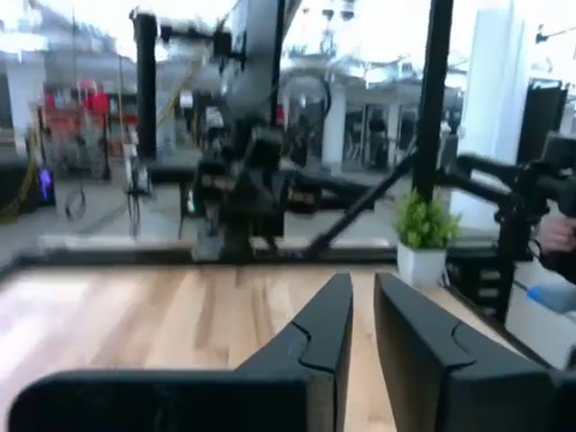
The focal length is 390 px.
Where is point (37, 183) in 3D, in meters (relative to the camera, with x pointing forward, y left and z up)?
(4.623, 2.773, 0.366)

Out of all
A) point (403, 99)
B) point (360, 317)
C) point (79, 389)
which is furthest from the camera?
point (403, 99)

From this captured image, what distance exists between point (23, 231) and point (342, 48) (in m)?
3.811

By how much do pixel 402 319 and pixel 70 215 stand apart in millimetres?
5052

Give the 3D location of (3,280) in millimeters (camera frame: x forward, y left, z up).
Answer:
(667, 454, -103)

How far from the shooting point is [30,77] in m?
4.764

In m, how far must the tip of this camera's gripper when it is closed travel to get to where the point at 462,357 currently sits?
0.049

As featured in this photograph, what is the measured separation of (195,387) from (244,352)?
46.2 cm

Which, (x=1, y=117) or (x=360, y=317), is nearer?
(x=360, y=317)

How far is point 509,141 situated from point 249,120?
3.583 meters

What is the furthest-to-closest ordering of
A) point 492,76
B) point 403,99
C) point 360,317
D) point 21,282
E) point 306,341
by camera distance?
point 403,99
point 492,76
point 21,282
point 360,317
point 306,341

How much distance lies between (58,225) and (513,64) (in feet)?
15.471

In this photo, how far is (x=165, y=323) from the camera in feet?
1.772

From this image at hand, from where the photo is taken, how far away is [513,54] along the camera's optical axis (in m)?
3.235

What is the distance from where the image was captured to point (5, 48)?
464.0 centimetres

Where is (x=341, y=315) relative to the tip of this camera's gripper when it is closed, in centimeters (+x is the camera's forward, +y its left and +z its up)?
(-3.0, 1.1, 0.0)

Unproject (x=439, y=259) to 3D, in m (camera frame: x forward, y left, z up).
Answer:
(0.659, -0.268, -0.077)

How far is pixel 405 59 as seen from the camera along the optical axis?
4345 mm

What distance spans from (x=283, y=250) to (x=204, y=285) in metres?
0.191

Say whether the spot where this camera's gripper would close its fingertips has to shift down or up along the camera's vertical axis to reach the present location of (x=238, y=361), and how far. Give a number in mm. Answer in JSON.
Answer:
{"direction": "down", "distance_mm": 147}

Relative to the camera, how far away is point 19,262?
71.7 cm

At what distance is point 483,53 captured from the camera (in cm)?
332.2

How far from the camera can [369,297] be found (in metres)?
0.629

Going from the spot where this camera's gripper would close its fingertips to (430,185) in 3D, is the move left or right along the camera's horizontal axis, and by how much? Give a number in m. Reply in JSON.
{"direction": "right", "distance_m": 0.257}

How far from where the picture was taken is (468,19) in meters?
3.292

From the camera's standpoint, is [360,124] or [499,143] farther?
[360,124]

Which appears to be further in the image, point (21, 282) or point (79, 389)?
point (21, 282)
